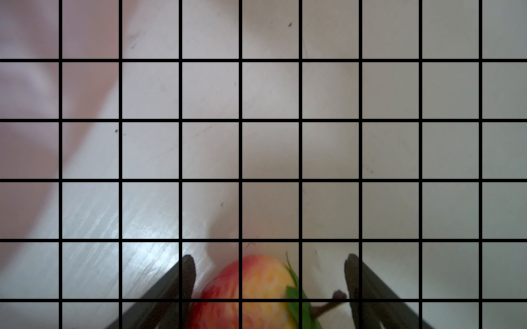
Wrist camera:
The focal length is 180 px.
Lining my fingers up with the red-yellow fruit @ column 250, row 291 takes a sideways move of 0.7 centimetres to the left.
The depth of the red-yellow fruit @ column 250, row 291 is 8.2 centimetres.
